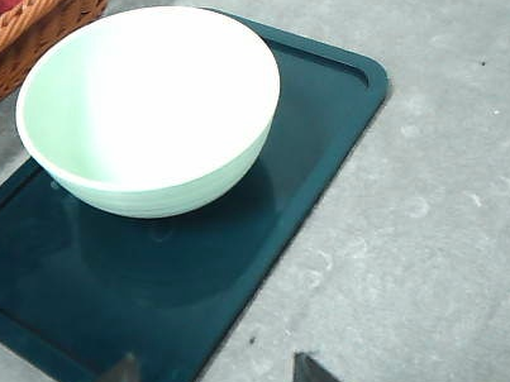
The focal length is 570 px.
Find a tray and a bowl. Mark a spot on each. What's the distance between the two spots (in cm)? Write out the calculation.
Tray: at (80, 287), depth ≈ 29.9 cm
Bowl: at (144, 111), depth ≈ 34.6 cm
Difference in the image plane ≈ 10.6 cm
Depth difference = 34.6 − 29.9 = 4.7 cm
Total distance = √(difference in the image plane² + depth difference²) = √(10.6² + 4.7²) = 11.6 cm
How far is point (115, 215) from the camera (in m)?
0.324
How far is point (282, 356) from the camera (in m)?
0.272
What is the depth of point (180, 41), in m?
0.334
